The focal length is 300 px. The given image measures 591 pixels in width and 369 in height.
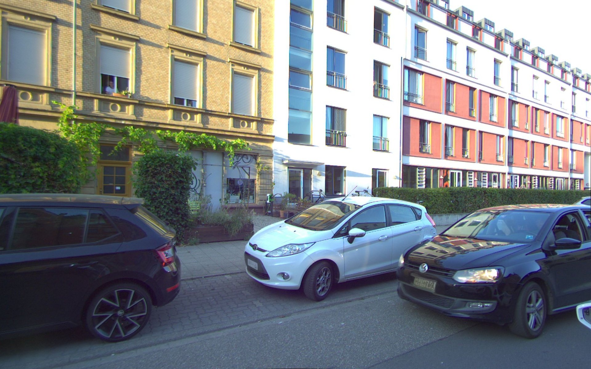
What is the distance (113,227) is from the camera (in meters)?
3.24

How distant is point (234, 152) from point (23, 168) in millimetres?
10181

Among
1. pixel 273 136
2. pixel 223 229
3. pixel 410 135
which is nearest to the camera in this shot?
pixel 223 229

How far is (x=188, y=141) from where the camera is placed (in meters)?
14.5

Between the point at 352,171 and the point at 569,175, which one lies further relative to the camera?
the point at 569,175

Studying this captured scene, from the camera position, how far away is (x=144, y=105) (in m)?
13.6

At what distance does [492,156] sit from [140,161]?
30.6 m

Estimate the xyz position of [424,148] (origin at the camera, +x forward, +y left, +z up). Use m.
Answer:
(23.64, -9.90, 2.85)

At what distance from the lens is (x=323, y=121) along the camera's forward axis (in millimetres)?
18472

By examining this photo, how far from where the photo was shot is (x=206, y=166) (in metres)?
15.2

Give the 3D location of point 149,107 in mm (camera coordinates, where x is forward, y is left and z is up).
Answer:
(13678, 6703, 3432)

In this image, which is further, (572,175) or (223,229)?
(572,175)

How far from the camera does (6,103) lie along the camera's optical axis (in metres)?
8.69

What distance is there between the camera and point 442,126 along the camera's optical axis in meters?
24.7

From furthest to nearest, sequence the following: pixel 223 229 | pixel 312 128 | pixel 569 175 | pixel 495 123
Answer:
pixel 569 175
pixel 495 123
pixel 312 128
pixel 223 229

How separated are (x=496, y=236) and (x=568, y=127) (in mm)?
46446

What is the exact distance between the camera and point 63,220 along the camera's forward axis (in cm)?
314

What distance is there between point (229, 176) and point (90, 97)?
6.81 m

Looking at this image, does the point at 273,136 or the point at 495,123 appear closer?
the point at 273,136

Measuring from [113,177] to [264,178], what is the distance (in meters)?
7.08

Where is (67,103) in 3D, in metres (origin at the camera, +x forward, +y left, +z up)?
(11.94, 9.07, 3.15)

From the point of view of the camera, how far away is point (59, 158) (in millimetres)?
6439

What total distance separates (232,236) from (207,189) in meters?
7.33
